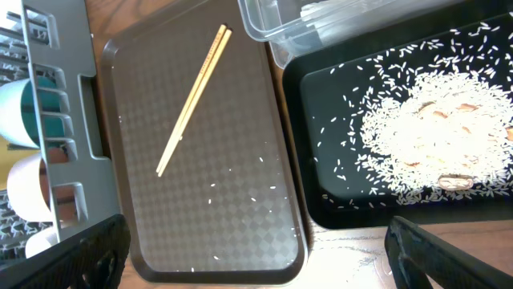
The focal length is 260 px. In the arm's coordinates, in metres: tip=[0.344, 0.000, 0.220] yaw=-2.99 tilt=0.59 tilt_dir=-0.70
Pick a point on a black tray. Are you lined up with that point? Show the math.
Black tray: pixel (309, 83)
Spot straight below the gripper: (334, 174)
Gap right in the picture ≈ -0.030 m
Gap up in the picture ≈ 0.109 m
Picture right, in the arm's axes = (cos(yaw), sin(yaw)) = (cos(-2.99), sin(-2.99)) = (-0.989, -0.151)
Picture up, in the arm's axes = (-sin(yaw), cos(yaw)) = (0.151, -0.989)
Move = gap right × picture right + gap up × picture up = -0.030 × (-0.989, -0.151) + 0.109 × (0.151, -0.989) = (0.046, -0.103) m
New position = tip + move = (0.344, 0.000) + (0.046, -0.103) = (0.390, -0.103) m
Distance to move = √(0.046² + (-0.103)²) = 0.113 m
Lined up (within 0.02 m)? 0.113 ≥ 0.02, so no
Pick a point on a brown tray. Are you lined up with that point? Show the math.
Brown tray: pixel (234, 237)
Spot straight below the gripper: (334, 174)
Gap right in the picture ≈ -0.132 m
Gap up in the picture ≈ -0.093 m
Picture right, in the arm's axes = (cos(yaw), sin(yaw)) = (cos(-2.99), sin(-2.99)) = (-0.989, -0.151)
Picture up, in the arm's axes = (-sin(yaw), cos(yaw)) = (0.151, -0.989)
Move = gap right × picture right + gap up × picture up = -0.132 × (-0.989, -0.151) + (-0.093) × (0.151, -0.989) = (0.117, 0.112) m
New position = tip + move = (0.344, 0.000) + (0.117, 0.112) = (0.461, 0.112) m
Distance to move = √(0.117² + 0.112²) = 0.162 m
Lined up (within 0.02 m)? 0.162 ≥ 0.02, so no
